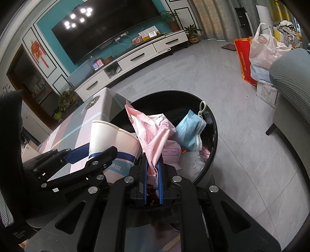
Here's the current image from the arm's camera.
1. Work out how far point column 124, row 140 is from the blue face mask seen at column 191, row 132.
~111 mm
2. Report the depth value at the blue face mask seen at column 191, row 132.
~198 mm
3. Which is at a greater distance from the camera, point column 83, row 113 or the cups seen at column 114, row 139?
point column 83, row 113
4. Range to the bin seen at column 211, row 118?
~153 mm
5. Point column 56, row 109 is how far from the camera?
~2616 mm
